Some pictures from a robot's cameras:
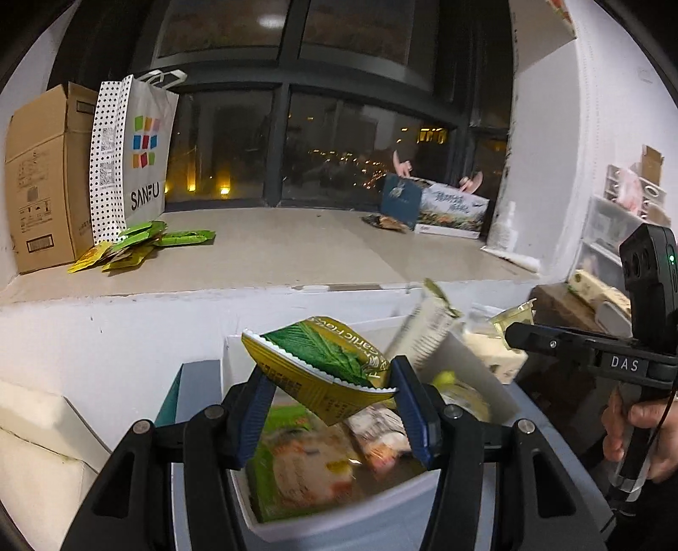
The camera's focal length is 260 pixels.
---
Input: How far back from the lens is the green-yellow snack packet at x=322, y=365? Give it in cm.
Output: 9.7 centimetres
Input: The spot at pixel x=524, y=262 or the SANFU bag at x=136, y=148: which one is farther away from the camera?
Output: The spot at pixel x=524, y=262
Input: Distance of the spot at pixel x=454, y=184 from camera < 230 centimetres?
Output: Yes
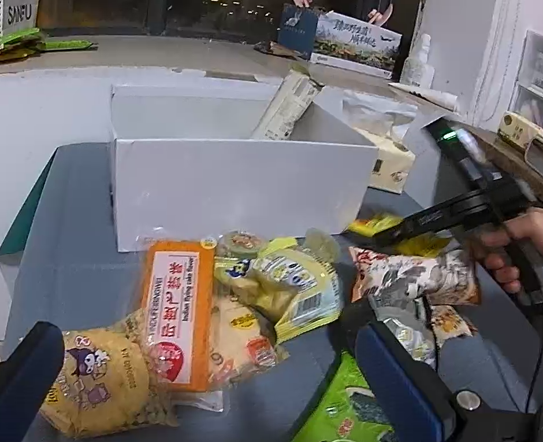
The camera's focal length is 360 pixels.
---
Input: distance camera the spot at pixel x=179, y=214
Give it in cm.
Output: 32.5 centimetres
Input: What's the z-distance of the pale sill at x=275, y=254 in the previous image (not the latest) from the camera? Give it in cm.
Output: 46.7 centimetres
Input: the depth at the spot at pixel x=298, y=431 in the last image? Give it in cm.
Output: 21.9 centimetres
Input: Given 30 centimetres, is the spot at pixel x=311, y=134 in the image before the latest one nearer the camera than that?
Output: No
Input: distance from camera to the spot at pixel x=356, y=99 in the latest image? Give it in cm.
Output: 53.7 centimetres
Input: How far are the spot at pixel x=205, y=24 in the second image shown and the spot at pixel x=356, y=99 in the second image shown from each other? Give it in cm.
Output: 68.3 centimetres
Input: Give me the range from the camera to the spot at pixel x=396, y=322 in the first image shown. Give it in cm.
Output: 34.8 centimetres
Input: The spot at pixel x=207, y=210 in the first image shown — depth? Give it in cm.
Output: 70.5 centimetres
